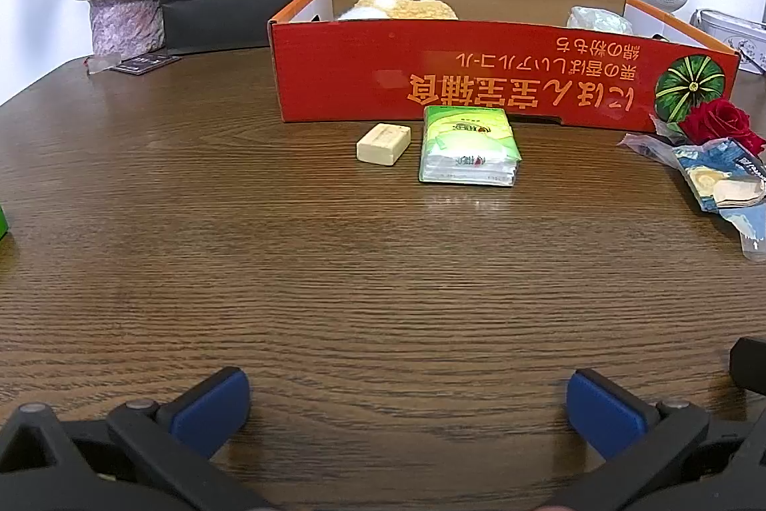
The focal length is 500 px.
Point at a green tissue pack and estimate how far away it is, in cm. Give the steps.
Location: (467, 145)
Edges: (422, 143), (517, 148)
Size in the image = √((517 − 422)² + (148 − 143)²) = 95 px
Physical size ≈ 5.0 cm
Distance from the camera = focal length × physical size ÷ size in the image = 500 × 5.0 ÷ 95 = 26.3 cm
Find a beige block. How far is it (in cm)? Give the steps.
Location: (384, 143)
Edges: (358, 140), (407, 148)
Size in the image = √((407 − 358)² + (148 − 140)²) = 50 px
Physical size ≈ 2.8 cm
Distance from the camera = focal length × physical size ÷ size in the image = 500 × 2.8 ÷ 50 = 28.0 cm
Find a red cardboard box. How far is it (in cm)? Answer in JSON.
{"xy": [481, 85], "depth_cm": 30.3}
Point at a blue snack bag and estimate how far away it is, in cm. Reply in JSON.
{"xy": [727, 185], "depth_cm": 23.5}
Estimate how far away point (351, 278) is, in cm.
20.0
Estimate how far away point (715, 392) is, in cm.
15.3
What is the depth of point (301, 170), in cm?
27.0
